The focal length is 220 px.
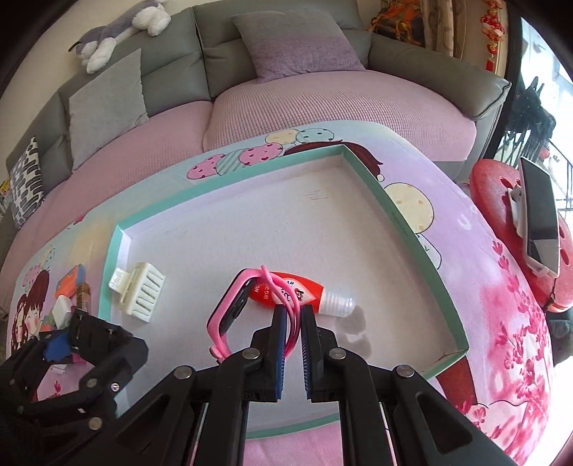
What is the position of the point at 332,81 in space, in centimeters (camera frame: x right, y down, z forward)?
(12.2, -49.6, 48.5)

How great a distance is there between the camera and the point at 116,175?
1.214 feet

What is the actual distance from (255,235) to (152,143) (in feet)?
1.502

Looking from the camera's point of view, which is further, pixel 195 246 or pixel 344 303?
pixel 195 246

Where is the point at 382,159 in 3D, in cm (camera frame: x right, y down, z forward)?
(11.6, -11.8, 24.3)

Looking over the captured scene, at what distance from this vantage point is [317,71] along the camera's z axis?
56.6 cm

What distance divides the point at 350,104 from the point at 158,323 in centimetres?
50.9

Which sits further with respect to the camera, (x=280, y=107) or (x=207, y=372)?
(x=280, y=107)

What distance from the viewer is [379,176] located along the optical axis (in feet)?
0.735

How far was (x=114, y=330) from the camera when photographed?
95 millimetres

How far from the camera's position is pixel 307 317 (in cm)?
10.5

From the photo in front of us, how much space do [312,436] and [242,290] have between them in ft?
0.377

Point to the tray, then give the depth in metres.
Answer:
(396, 222), 0.171 metres

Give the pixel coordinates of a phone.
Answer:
[541, 215]

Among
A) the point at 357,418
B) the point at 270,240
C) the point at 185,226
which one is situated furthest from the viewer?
the point at 185,226

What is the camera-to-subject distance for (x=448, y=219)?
0.183 m

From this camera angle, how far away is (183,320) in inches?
6.67

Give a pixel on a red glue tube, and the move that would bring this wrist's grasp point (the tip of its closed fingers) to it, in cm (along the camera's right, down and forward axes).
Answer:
(304, 294), offset (0.9, -0.9, 1.8)

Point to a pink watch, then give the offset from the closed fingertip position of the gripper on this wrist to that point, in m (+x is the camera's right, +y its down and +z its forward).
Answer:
(233, 308), offset (-0.034, -0.005, -0.009)

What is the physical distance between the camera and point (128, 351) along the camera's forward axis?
91 mm

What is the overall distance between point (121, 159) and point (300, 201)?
1.714 ft
